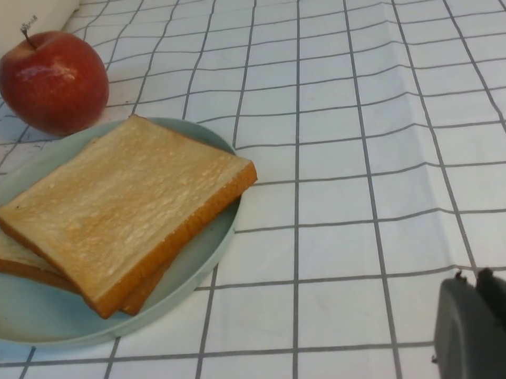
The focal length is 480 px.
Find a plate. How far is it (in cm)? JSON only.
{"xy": [28, 313], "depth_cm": 27.0}
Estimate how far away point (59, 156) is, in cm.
35.6
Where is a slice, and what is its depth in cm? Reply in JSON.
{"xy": [108, 217], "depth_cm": 26.7}
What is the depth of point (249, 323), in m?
0.25
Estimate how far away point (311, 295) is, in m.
0.26
